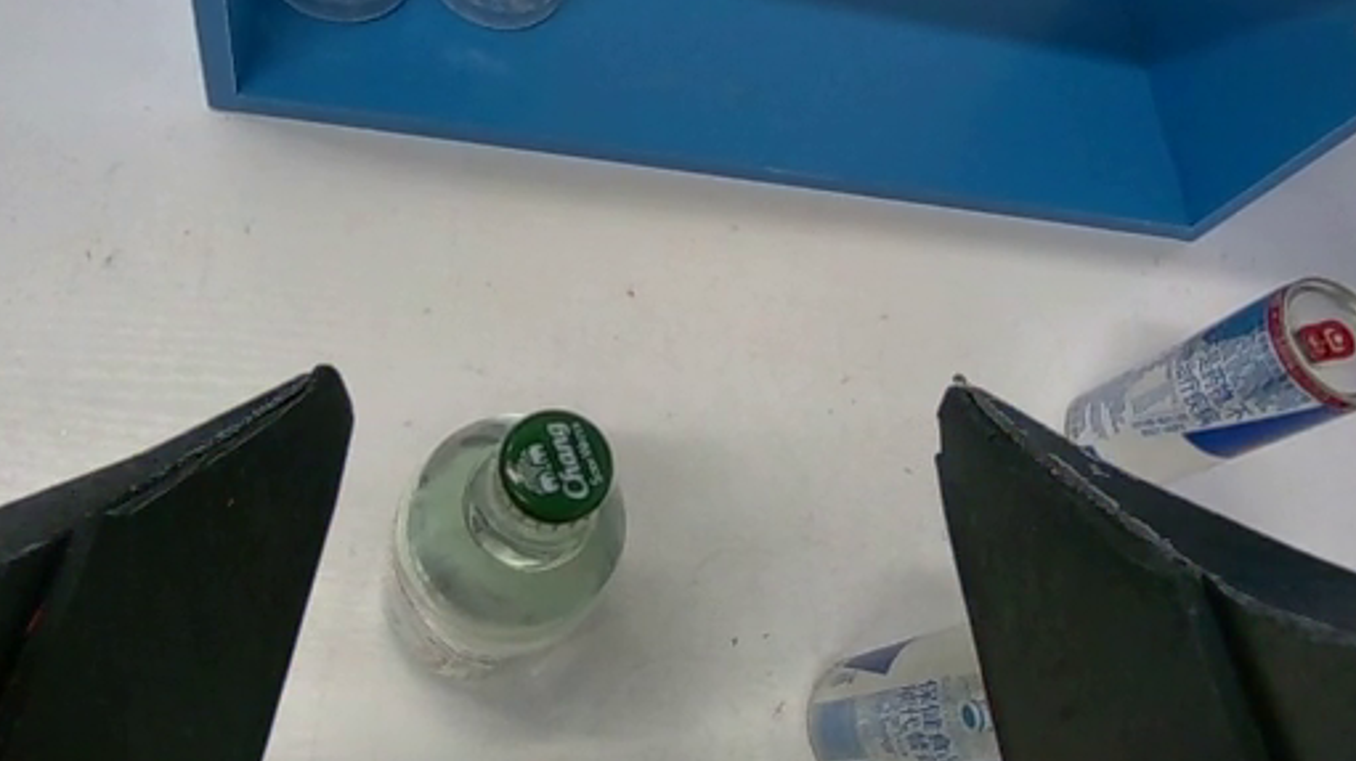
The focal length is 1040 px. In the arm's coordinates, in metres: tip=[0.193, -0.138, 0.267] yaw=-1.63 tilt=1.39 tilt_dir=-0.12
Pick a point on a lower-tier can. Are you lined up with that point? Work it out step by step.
Lower-tier can: pixel (1296, 361)
Where the gripper would land, going straight down: (479, 591)
Error right in the picture ≈ 0.284 m
Error up in the picture ≈ 0.102 m
Picture right, in the arm's axes = (cos(yaw), sin(yaw)) = (cos(-1.63), sin(-1.63)) = (-0.059, -0.998)
Picture up, in the arm's axes = (-sin(yaw), cos(yaw)) = (0.998, -0.059)
Move = error right × picture right + error up × picture up = 0.284 × (-0.059, -0.998) + 0.102 × (0.998, -0.059) = (0.085, -0.289) m
New position = tip + move = (0.193, -0.138) + (0.085, -0.289) = (0.278, -0.427) m
Distance to move = √(0.085² + (-0.289)²) = 0.301 m
Lined up (within 0.02 m)? 0.301 ≥ 0.02, so no
